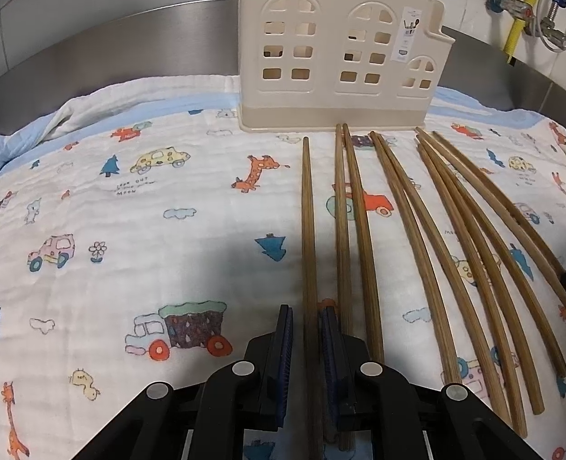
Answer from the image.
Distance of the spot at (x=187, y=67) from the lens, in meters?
0.269 meters
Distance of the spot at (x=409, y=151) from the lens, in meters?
0.222 meters
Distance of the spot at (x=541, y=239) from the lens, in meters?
0.151 meters
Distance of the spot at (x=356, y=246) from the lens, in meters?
0.155 meters
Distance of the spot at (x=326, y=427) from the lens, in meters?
0.094 meters
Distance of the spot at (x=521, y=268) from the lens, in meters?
0.144 meters
